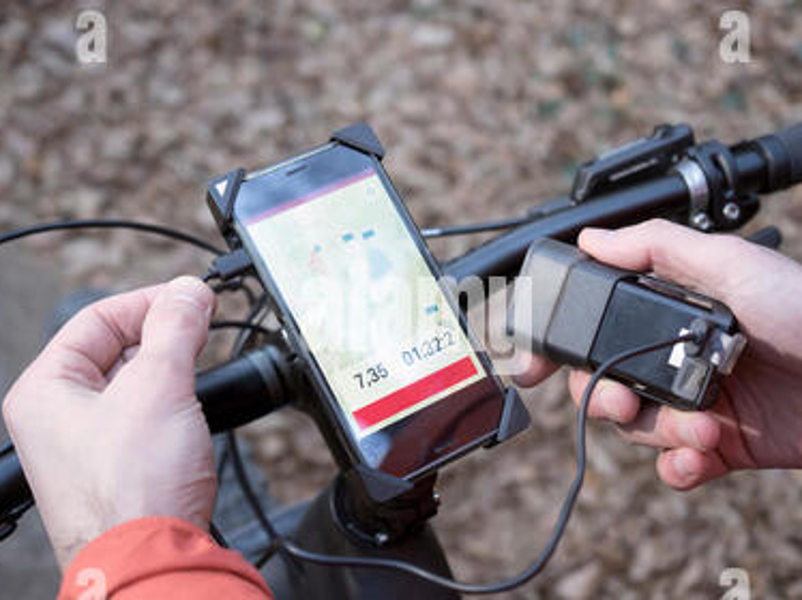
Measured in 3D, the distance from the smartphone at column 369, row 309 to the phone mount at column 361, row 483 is 6.6 centimeters.
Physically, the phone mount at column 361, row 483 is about 15.7 centimeters in length.
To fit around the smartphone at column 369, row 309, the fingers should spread 6.1 centimeters.
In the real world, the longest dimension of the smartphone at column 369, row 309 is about 12.9 centimeters.
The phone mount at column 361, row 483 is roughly 7.9 centimeters across.
